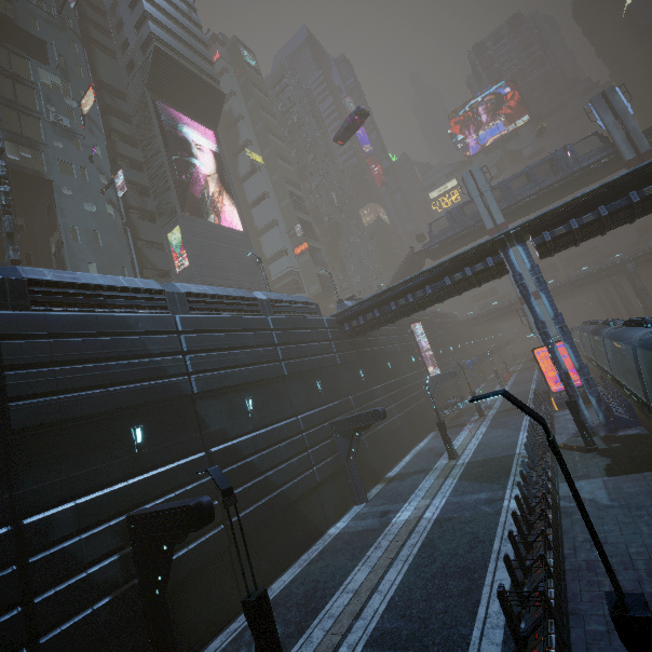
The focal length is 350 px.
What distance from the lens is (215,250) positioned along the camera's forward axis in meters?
35.3

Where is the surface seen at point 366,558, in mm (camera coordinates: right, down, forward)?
(1617, 9194, 13808)

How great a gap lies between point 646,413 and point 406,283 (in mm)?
14397

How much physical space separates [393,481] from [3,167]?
1247 inches

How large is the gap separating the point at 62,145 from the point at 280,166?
4495 cm

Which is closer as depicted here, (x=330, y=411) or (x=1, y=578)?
(x=1, y=578)

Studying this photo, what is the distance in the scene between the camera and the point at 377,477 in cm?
2354

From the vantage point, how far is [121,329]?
13121mm

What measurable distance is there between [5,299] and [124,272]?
1870cm

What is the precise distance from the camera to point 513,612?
7.67m

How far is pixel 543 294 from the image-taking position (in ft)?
63.5

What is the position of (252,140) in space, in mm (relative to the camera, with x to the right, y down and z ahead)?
(-14562, -36721, 67906)

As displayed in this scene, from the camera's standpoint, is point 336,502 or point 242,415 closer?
point 242,415

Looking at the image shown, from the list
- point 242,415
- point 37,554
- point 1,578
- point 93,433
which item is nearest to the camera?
point 1,578

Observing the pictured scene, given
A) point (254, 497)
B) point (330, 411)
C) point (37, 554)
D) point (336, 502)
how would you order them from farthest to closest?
point (330, 411) > point (336, 502) > point (254, 497) > point (37, 554)

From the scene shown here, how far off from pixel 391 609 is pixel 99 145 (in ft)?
127

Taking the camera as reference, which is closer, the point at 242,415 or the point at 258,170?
the point at 242,415

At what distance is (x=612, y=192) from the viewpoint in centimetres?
1750

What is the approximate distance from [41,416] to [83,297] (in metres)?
4.77

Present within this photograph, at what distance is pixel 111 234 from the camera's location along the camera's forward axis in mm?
28398

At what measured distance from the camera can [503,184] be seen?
4213cm

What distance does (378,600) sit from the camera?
35.9 feet

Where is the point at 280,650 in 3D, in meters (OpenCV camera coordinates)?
(-1.09, 7.76, 8.40)
